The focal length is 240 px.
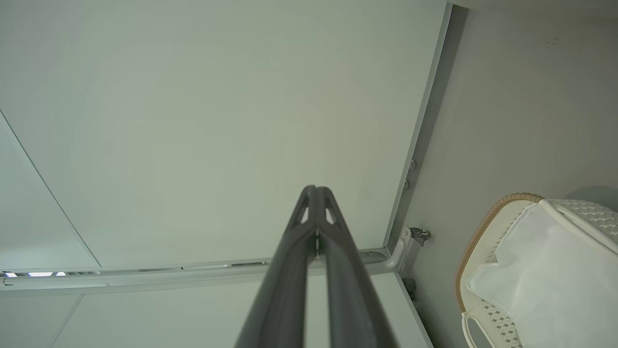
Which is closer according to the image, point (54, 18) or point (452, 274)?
point (54, 18)

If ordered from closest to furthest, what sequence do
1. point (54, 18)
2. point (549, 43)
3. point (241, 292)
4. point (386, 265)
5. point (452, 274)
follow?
point (549, 43) → point (54, 18) → point (452, 274) → point (241, 292) → point (386, 265)

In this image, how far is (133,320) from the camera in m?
0.699

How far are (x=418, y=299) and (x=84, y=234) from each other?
1.263 meters

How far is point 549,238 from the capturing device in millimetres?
382

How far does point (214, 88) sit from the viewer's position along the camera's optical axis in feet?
2.073

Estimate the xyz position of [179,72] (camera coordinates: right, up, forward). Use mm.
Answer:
(-330, 259, 603)

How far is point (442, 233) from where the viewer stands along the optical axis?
741mm

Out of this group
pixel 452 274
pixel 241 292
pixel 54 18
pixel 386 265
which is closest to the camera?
pixel 54 18

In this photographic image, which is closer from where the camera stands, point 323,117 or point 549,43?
point 549,43

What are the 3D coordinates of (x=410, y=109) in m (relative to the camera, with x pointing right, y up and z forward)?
(0.308, 0.189, 0.710)

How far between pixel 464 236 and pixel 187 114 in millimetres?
841

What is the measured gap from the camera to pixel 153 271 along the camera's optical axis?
89.7cm

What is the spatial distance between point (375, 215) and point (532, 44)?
0.665m

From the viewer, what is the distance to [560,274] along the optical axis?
0.367m

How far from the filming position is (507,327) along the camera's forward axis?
0.427 metres

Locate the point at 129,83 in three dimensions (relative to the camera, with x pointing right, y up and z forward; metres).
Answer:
(-0.462, 0.232, 0.599)

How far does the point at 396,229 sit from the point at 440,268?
0.844 ft

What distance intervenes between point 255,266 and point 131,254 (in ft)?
1.603

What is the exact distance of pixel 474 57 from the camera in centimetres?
58.6

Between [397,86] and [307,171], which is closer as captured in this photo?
[397,86]

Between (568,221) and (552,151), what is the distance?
22.3 cm

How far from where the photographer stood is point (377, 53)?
24.50 inches
